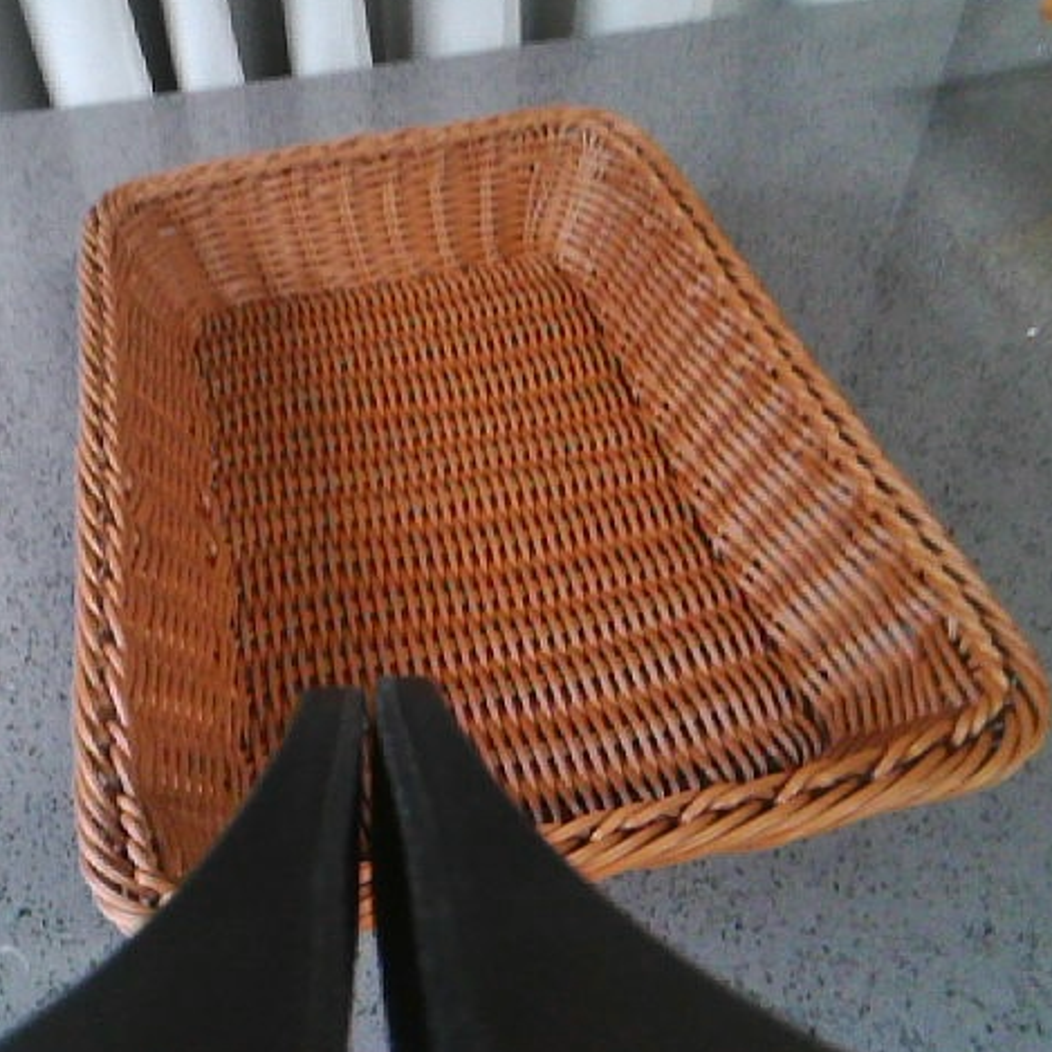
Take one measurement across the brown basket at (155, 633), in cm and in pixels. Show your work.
True span ≈ 24.0 cm
Edges: (79, 570), (875, 448)
Span in the image = √((875 − 79)² + (570 − 448)²) = 805 px
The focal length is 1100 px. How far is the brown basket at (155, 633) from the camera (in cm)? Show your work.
Depth = focal length × true span ÷ span in the image = 1100 × 24.0 ÷ 805 = 32.8 cm
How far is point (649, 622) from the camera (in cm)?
35.9
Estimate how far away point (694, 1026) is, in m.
0.059
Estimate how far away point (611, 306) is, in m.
0.462
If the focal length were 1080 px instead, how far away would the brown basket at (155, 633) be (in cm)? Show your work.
Depth = focal length × true span ÷ span in the image = 1080 × 24.0 ÷ 805 = 32.2 cm
